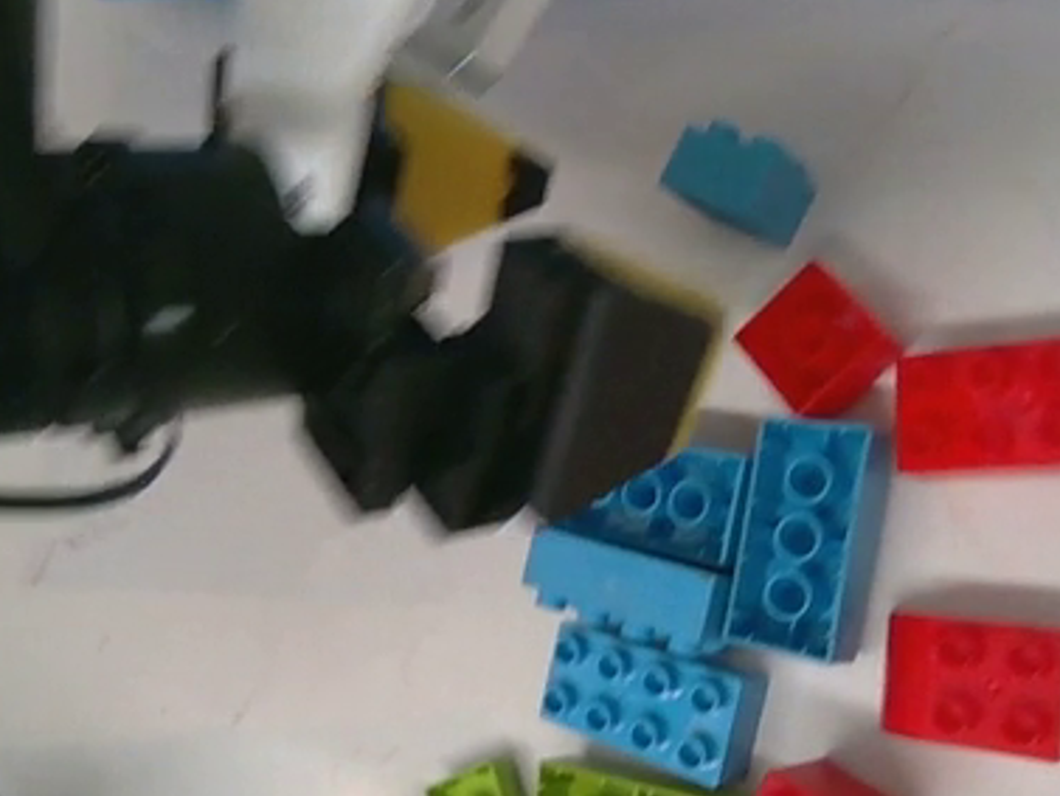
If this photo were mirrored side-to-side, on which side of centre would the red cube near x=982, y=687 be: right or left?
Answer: Left
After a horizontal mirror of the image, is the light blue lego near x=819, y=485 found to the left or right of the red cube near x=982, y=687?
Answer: Right
